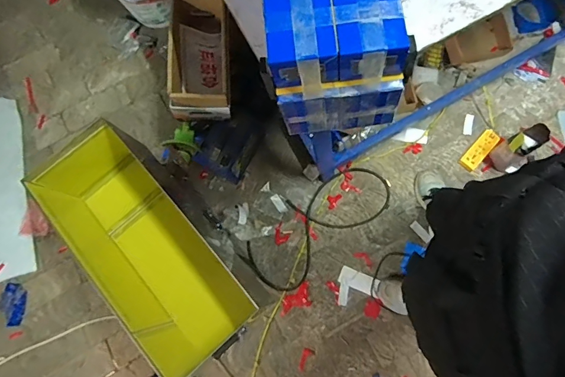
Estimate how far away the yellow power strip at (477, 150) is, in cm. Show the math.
Endpoints: (496, 132), (465, 168)
Real span ≈ 18.0 cm
Span in the image = √((496 − 465)² + (168 − 132)²) = 48 px
Focal length ≈ 390 px
Distance from the camera = focal length × real span / span in the image = 390 × 18.0 / 48 = 146.2 cm
